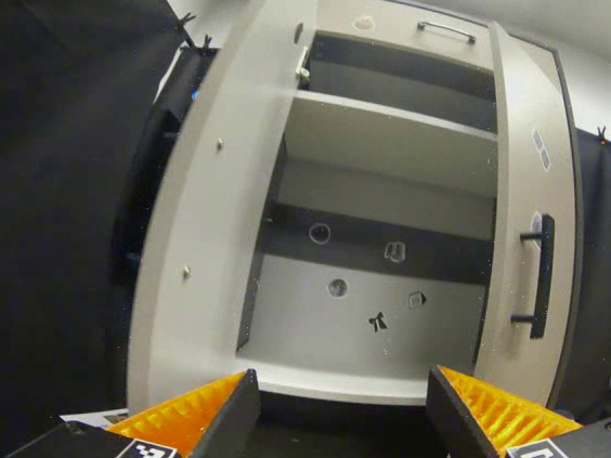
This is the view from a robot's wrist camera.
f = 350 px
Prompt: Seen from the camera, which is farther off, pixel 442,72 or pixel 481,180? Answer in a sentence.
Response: Between pixel 481,180 and pixel 442,72, the one that lies farther from the camera is pixel 481,180.

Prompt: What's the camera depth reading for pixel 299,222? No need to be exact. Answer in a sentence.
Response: Relative to the camera, pixel 299,222 sits at a depth of 692mm.

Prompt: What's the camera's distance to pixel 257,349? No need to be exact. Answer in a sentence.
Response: Pixel 257,349 sits 625mm from the camera.

